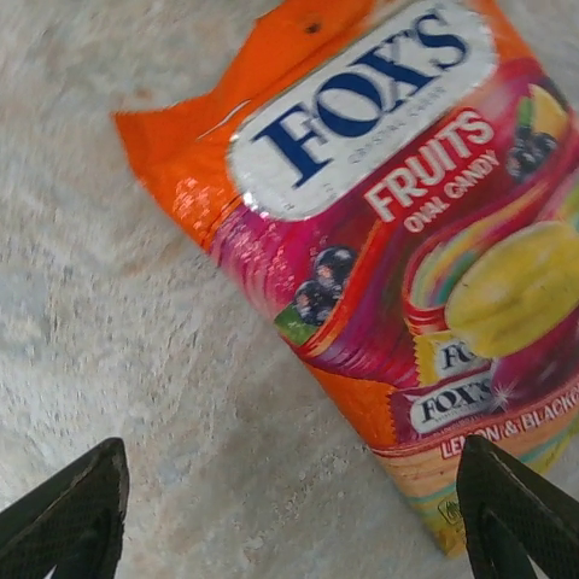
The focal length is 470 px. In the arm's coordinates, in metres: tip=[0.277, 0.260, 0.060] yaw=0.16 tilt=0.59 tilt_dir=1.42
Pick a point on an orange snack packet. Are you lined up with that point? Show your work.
Orange snack packet: pixel (385, 169)
Going straight down, the gripper lands at: (260, 420)
Gap right in the image ≈ 0.033 m
Gap up in the image ≈ 0.073 m
Image right, in the arm's axes = (cos(yaw), sin(yaw)) = (cos(0.16), sin(0.16)) = (0.987, 0.159)
Image up, in the arm's axes = (-sin(yaw), cos(yaw)) = (-0.159, 0.987)
Move = gap right × image right + gap up × image up = 0.033 × (0.987, 0.159) + 0.073 × (-0.159, 0.987) = (0.021, 0.077) m
New position = tip + move = (0.277, 0.260) + (0.021, 0.077) = (0.298, 0.337) m
Length of the move = √(0.021² + 0.077²) = 0.080 m
Lined up (within 0.02 m)? 0.080 ≥ 0.02, so no
